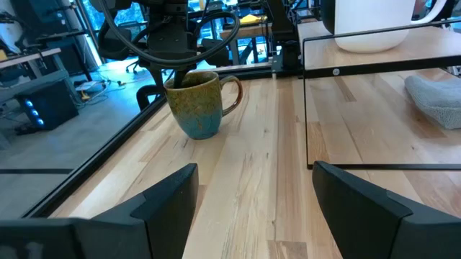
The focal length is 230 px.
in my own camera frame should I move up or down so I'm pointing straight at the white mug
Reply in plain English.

Camera frame says up.

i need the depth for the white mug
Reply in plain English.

Around 0.276 meters.

